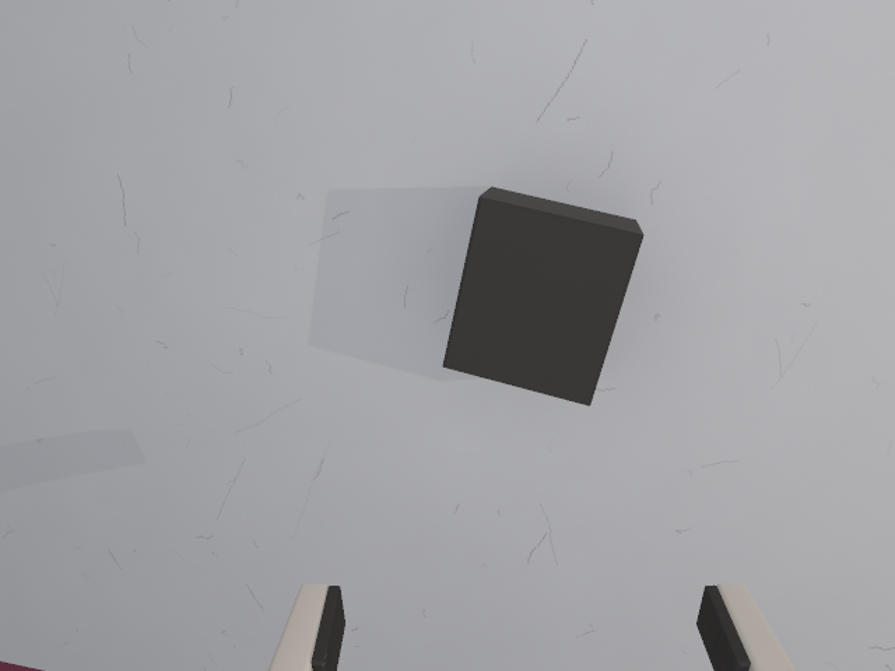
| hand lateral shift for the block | right by 10 mm |
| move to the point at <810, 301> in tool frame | right by 92 mm / up by 26 mm / forward by 88 mm |
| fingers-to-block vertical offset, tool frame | up by 33 mm |
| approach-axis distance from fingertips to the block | 74 mm |
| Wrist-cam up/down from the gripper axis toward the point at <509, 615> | down |
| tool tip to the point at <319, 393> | 127 mm |
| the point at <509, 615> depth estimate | 246 mm |
